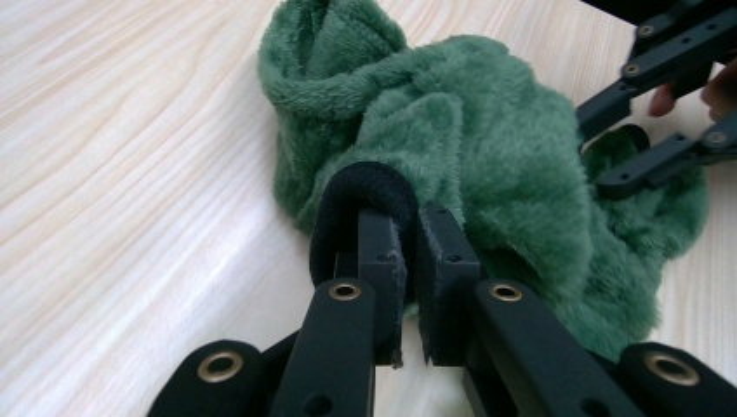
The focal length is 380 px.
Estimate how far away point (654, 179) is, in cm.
17.0
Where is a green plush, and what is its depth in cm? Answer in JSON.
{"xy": [440, 110], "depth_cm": 12.4}
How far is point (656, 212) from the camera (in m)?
0.195
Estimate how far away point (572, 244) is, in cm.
11.2
